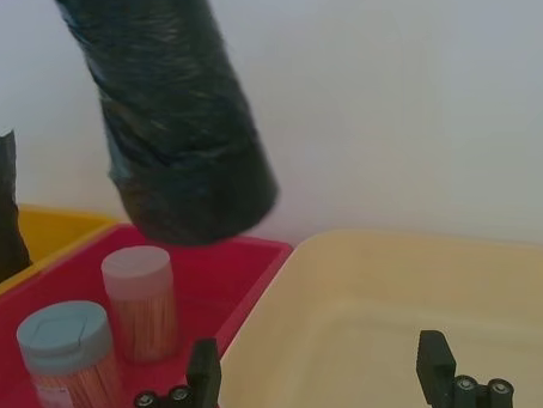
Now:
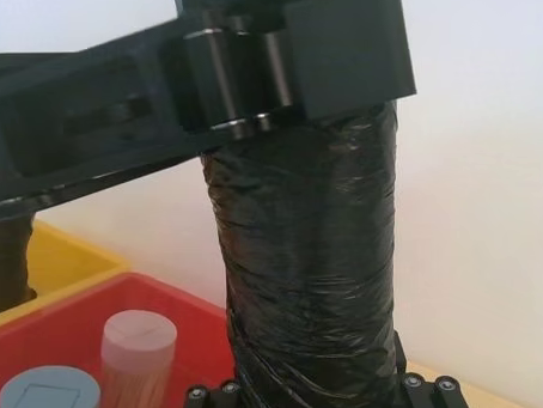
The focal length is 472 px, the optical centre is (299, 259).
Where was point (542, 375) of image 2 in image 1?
[523, 207]
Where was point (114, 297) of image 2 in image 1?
[110, 249]
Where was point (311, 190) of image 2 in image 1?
moved
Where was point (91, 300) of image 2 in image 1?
[88, 255]
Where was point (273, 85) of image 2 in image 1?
moved
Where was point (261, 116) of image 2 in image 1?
moved
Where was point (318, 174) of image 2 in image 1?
moved
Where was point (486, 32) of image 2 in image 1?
out of view
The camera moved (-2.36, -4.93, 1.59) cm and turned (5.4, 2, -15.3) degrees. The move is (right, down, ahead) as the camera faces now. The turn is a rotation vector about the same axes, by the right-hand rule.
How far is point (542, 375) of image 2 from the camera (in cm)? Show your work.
Same point in image 1: (523, 207)
Lens distortion: small
Without the rotation = (523, 207) rotated by (-5.4, -2, 15.3) degrees = (503, 309)
Shift in y = 309 − 375 = -66 px
Pixels from centre = 309 − 259 = 50 px
Depth = (focal length × move down − pixels from centre × move ahead) / shift = (472 × (-4.93) − 50 × 1.59) / (-66) = (-2326.96 − 79.5) / (-66) = -2406.46 / (-66) = 36.5 cm
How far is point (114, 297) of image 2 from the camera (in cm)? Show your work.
Same point in image 1: (110, 249)
Lens distortion: small
Without the rotation = (110, 249) rotated by (-5.4, -2, 15.3) degrees = (95, 241)
Shift in y = 241 − 297 = -56 px
Pixels from centre = 241 − 259 = -18 px
Depth = (focal length × move down − pixels from centre × move ahead) / shift = (472 × (-4.93) − (-18) × 1.59) / (-56) = (-2326.96 − (-28.62)) / (-56) = -2298.34 / (-56) = 41.0 cm
